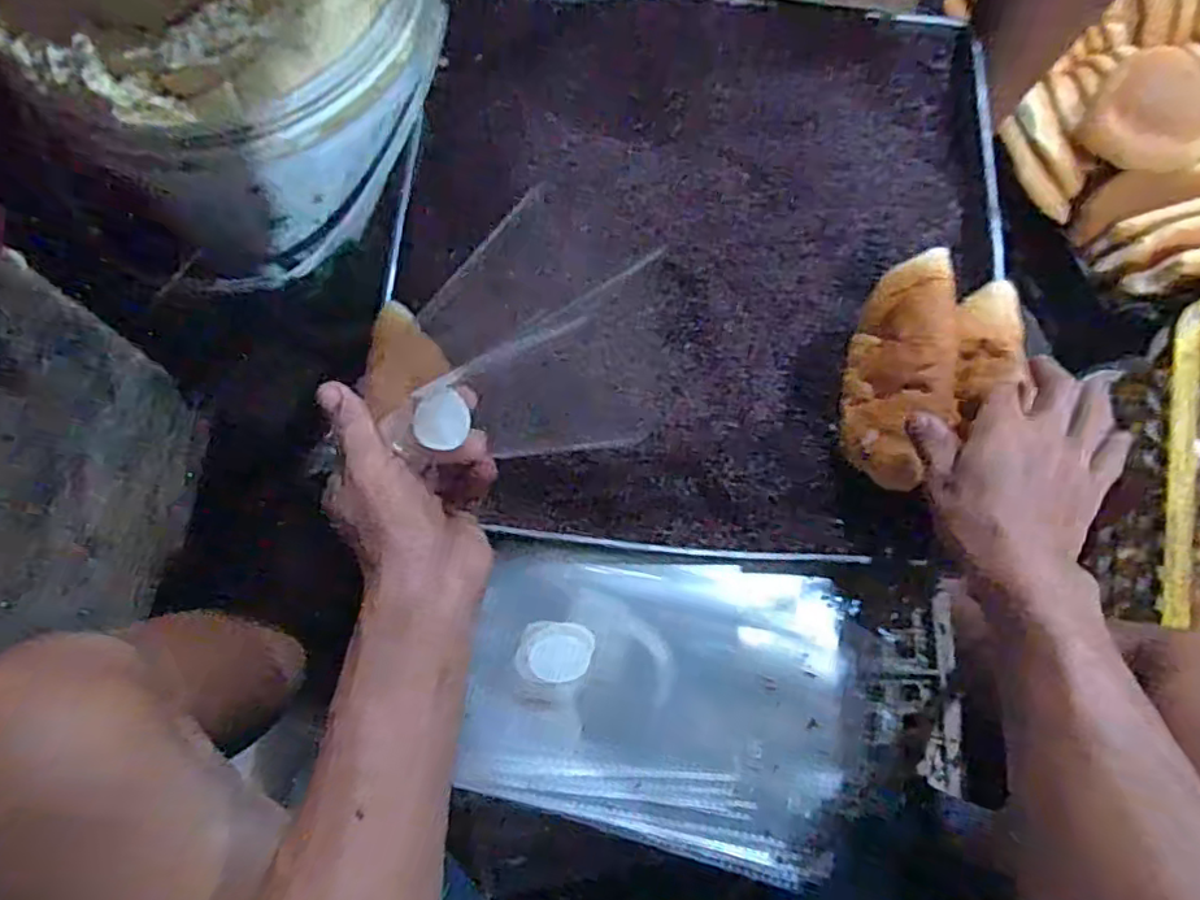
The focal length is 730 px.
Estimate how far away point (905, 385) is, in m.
0.453
